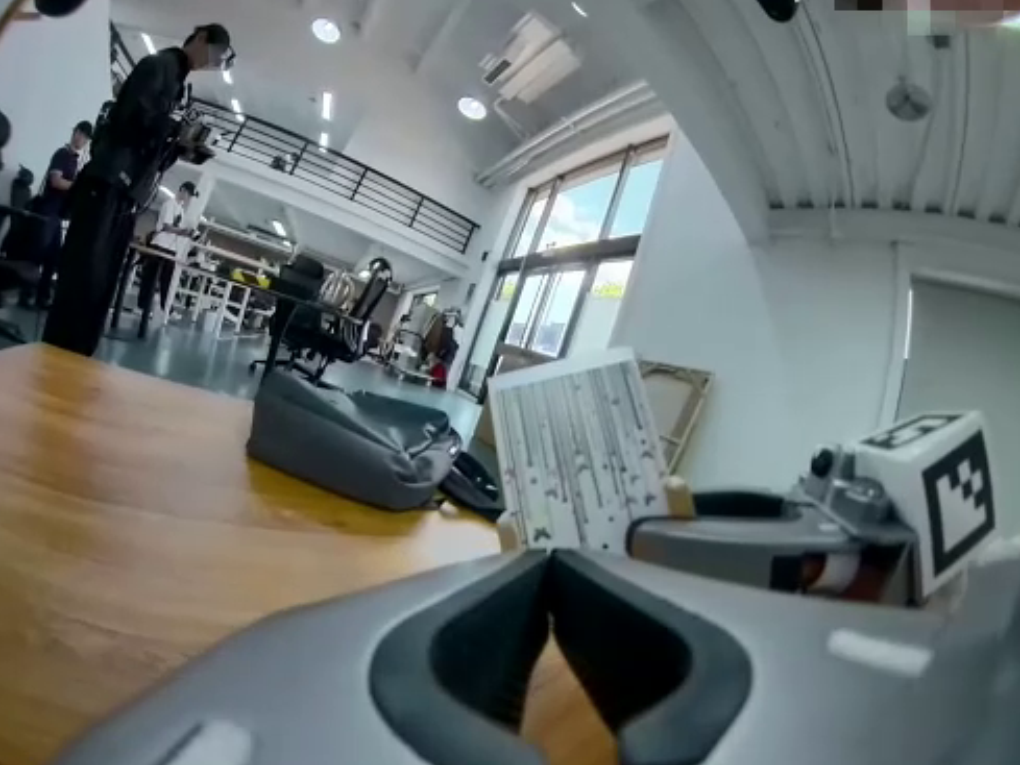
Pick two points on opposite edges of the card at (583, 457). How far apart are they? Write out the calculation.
True size: about 8.5 cm
Endpoints: (501, 478), (659, 439)
Size in pixels = sqrt((659 - 501)^2 + (478 - 439)^2) = 163 px
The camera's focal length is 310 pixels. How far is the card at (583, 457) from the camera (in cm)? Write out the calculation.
Distance from the camera = focal length * true size / size in pixels = 310 * 8.5 / 163 = 16.2 cm
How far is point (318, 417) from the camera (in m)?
0.39
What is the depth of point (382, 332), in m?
5.85
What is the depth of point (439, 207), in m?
5.19
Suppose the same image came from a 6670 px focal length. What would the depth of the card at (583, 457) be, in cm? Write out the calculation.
Distance from the camera = focal length * true size / size in pixels = 6670 * 8.5 / 163 = 347.8 cm
